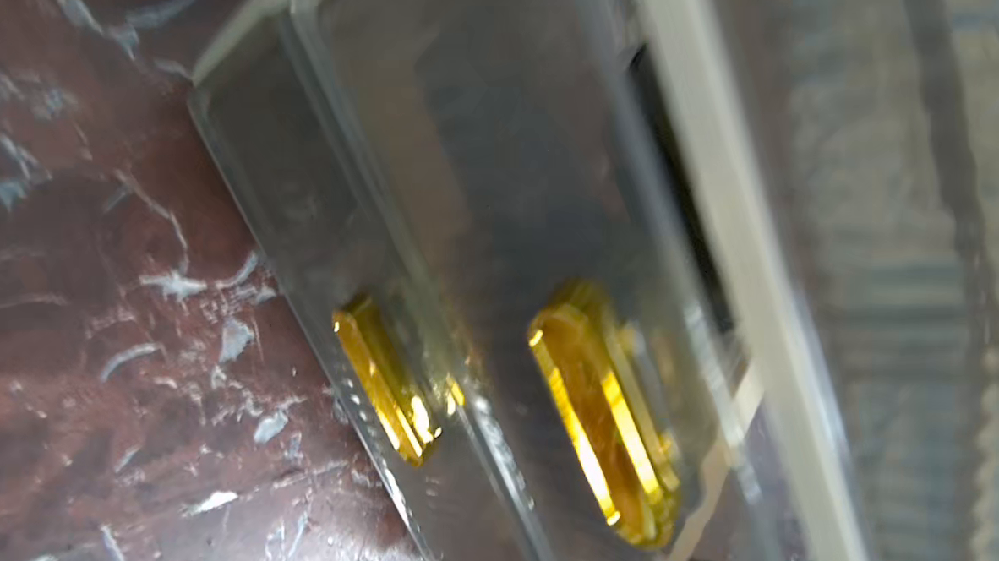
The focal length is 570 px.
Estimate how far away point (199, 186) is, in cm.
19.2
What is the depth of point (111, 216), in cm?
17.4
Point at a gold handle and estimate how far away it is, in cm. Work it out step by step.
Location: (357, 320)
Endpoints: (348, 303), (424, 456)
Span in the image = √((424 − 348)² + (456 − 303)²) = 171 px
Real span ≈ 4.6 cm
Distance = focal length × real span / span in the image = 570 × 4.6 / 171 = 15.3 cm
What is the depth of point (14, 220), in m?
0.16
